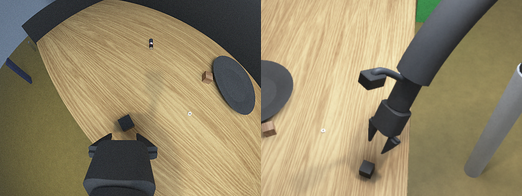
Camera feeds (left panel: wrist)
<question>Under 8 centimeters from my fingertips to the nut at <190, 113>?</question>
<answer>nope</answer>
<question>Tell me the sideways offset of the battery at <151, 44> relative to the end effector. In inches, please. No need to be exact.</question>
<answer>right: 3 inches</answer>
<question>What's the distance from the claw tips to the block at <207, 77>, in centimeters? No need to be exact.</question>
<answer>29 centimeters</answer>
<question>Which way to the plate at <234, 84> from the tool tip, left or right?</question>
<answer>right</answer>
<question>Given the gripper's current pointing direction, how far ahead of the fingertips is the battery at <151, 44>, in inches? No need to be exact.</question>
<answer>9 inches</answer>
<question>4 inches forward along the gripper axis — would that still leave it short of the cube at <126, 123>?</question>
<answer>nope</answer>
